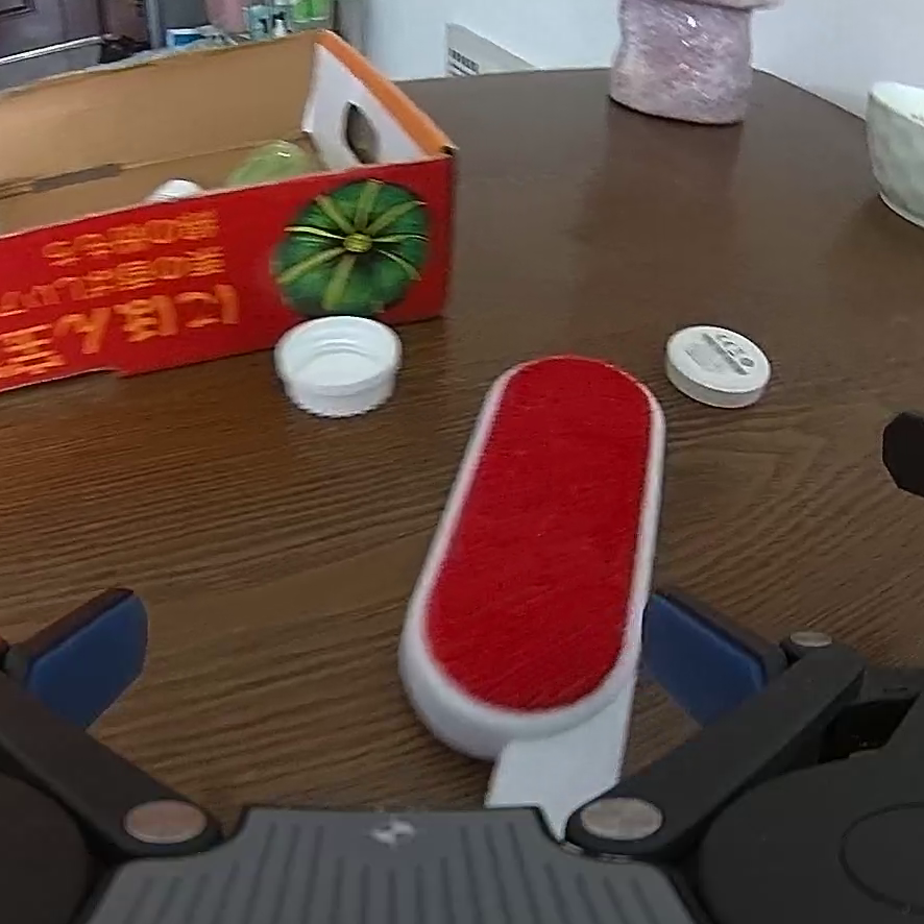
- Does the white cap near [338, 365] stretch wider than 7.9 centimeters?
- no
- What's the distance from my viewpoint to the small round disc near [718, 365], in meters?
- approx. 0.270 meters
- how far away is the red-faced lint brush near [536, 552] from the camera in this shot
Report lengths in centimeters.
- approx. 18.4 centimeters
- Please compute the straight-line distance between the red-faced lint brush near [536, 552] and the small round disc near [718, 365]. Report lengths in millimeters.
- approx. 130 millimeters
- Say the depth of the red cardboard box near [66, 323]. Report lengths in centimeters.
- approx. 25.8 centimeters
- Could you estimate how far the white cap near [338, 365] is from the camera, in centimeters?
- approx. 26.2 centimeters
